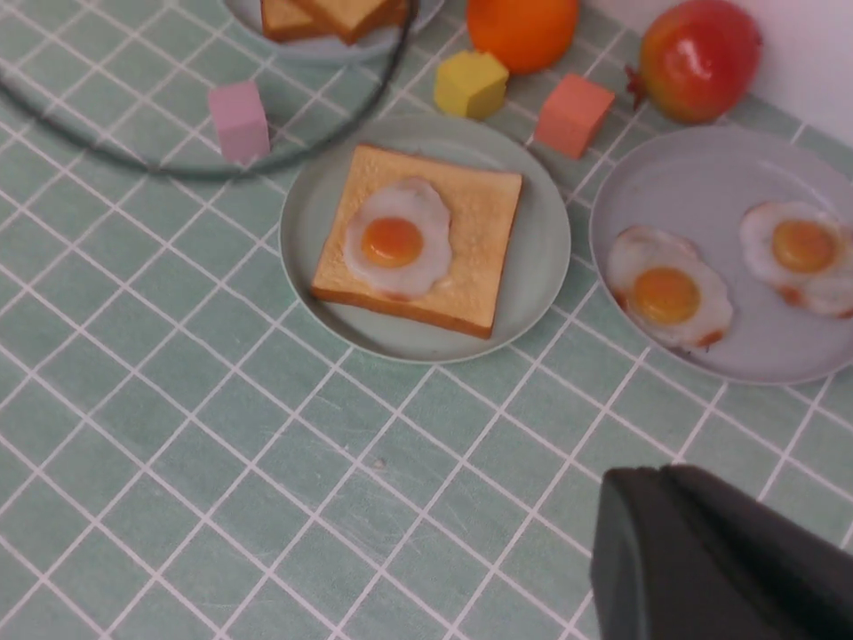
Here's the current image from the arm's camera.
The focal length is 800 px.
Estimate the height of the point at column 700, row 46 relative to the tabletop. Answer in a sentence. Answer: Relative to the tabletop, the height of the point at column 700, row 46 is 7.0 centimetres.
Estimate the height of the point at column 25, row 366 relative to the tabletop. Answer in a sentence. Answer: The point at column 25, row 366 is 0.0 centimetres above the tabletop.
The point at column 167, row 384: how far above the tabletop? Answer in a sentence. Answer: Measured up from the tabletop, the point at column 167, row 384 is at 0.0 centimetres.
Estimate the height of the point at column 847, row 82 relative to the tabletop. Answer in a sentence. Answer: Relative to the tabletop, the height of the point at column 847, row 82 is 4.4 centimetres.
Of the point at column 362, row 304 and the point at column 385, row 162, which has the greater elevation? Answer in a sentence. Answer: The one that's higher is the point at column 385, row 162.
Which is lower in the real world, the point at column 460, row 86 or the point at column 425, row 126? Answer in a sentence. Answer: The one that's lower is the point at column 425, row 126.
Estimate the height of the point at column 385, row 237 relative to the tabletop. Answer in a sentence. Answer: Measured up from the tabletop, the point at column 385, row 237 is at 4.4 centimetres.
